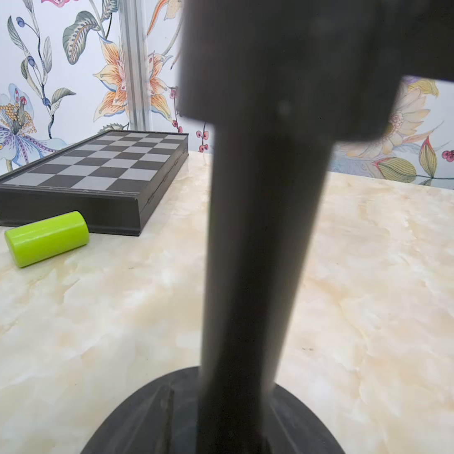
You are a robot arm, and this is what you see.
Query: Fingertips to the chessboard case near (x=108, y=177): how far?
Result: ~0.267 m
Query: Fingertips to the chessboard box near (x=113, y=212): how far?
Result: ~0.214 m
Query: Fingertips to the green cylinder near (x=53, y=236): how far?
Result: ~0.194 m
